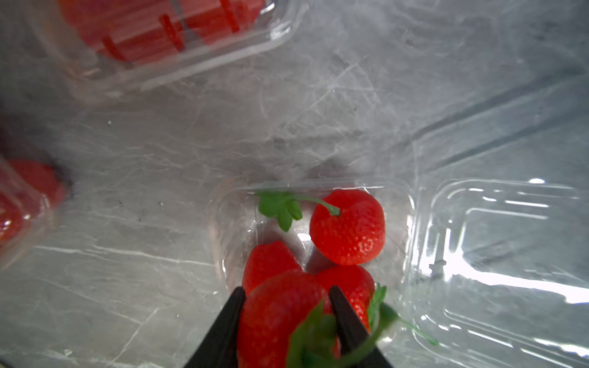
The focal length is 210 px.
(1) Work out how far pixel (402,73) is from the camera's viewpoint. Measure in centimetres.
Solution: 11.1 cm
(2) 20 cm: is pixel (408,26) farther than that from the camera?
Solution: nope
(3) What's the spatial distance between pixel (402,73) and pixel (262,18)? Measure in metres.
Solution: 0.078 m
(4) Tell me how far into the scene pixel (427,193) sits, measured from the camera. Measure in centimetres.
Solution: 12.8 cm
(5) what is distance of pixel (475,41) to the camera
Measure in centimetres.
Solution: 10.7 cm
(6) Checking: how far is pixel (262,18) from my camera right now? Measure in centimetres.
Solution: 10.4 cm
